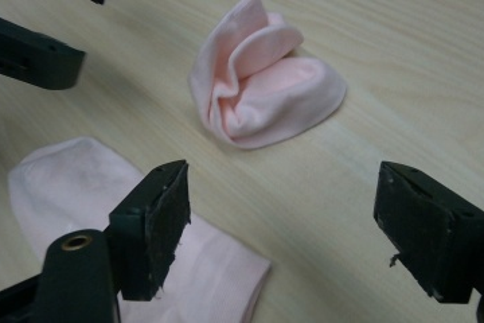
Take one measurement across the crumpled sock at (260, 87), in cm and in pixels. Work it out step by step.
Actual size: about 7.5 cm
Endpoints: (209, 36), (304, 131)
Apparent size = sqrt((304 - 209)^2 + (131 - 36)^2) = 134 px
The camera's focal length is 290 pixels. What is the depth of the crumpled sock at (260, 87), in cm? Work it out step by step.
Distance = focal length * actual size / apparent size = 290 * 7.5 / 134 = 16.2 cm
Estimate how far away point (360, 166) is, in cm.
16.4
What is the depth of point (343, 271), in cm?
14.5
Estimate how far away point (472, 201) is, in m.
0.149
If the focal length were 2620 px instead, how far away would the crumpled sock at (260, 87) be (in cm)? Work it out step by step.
Distance = focal length * actual size / apparent size = 2620 * 7.5 / 134 = 146.6 cm
